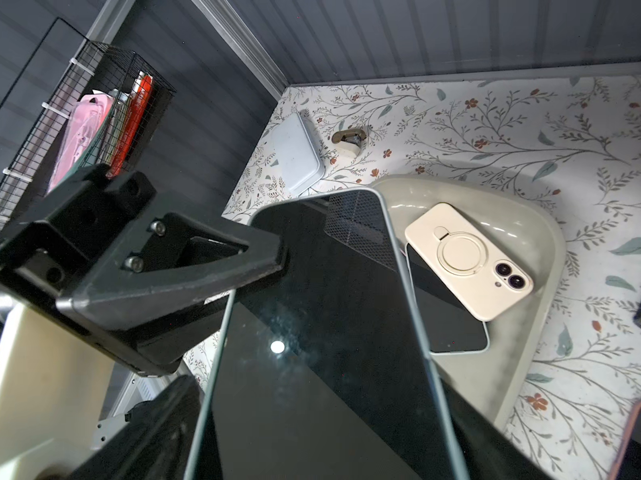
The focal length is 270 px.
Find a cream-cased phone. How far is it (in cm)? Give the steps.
Position in the image: (474, 268)
Edge pixels: (444, 282), (489, 240)
Span in pixels = √((489 - 444)² + (282 - 240)²) = 62 px
Actual span ≈ 7.6 cm
Distance from the camera = focal length × actual span / span in pixels = 270 × 7.6 / 62 = 33.1 cm
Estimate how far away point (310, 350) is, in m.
0.091
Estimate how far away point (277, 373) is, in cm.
9.1
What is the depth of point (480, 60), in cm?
44.8
